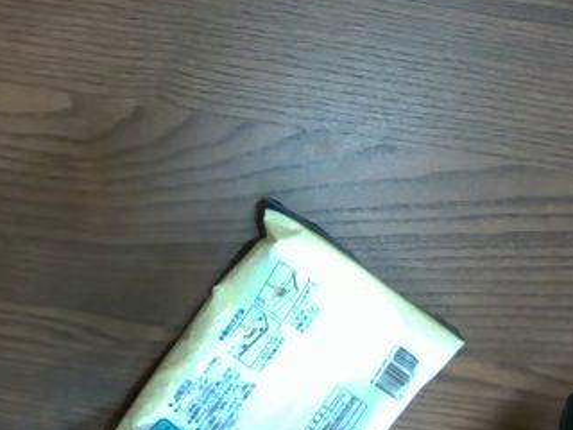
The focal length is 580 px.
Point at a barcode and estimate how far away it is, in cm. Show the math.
Pixel: (396, 375)
Edges: (386, 391), (410, 353)
Size in the image = √((410 − 386)² + (391 − 353)²) = 45 px
Actual size ≈ 2.4 cm
Depth = focal length × actual size ÷ size in the image = 580 × 2.4 ÷ 45 = 30.9 cm
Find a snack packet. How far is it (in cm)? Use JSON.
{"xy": [305, 357], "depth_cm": 31.8}
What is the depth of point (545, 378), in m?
0.357
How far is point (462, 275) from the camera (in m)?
0.350
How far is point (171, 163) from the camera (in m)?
0.335
